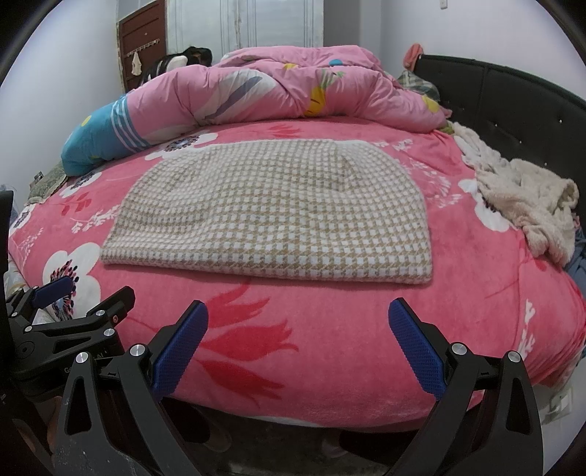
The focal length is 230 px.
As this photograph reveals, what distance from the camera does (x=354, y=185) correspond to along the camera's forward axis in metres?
0.302

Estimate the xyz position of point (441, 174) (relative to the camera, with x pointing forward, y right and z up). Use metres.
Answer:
(0.425, 0.322, 0.152)

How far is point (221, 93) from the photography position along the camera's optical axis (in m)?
0.605

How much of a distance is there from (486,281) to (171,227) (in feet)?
1.399

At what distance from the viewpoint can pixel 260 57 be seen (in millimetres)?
673

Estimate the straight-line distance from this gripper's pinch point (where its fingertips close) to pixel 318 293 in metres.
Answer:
0.095

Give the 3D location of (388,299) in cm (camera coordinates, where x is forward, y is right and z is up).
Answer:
(21.3, 9.1, -6.0)

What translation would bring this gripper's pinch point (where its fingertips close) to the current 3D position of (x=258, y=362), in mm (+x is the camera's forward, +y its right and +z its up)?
(47, -38, -71)

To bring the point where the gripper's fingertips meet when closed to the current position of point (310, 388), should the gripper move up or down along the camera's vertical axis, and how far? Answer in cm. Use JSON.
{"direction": "down", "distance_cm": 8.9}

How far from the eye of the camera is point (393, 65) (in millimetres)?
1580

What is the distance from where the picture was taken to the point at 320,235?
0.824 ft

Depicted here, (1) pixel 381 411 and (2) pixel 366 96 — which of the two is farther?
(2) pixel 366 96

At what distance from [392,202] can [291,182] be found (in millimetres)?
137

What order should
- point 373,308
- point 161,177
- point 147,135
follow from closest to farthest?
1. point 373,308
2. point 161,177
3. point 147,135

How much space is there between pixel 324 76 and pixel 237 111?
32.2cm

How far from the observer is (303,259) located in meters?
0.224

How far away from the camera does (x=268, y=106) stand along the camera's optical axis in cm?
65.9

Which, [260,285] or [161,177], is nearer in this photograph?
[260,285]

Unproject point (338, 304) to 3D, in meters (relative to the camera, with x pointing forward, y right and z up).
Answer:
(0.213, 0.038, -0.062)

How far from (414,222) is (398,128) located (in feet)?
2.005

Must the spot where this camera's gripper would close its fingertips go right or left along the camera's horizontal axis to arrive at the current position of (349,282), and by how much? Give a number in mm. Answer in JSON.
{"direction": "right", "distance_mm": 51}

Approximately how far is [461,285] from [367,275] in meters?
0.127

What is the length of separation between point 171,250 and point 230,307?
0.327ft

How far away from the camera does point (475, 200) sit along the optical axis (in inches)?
13.82

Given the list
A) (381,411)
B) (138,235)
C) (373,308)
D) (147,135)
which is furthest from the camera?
(147,135)

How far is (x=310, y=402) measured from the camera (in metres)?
0.156

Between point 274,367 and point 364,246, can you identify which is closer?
point 274,367
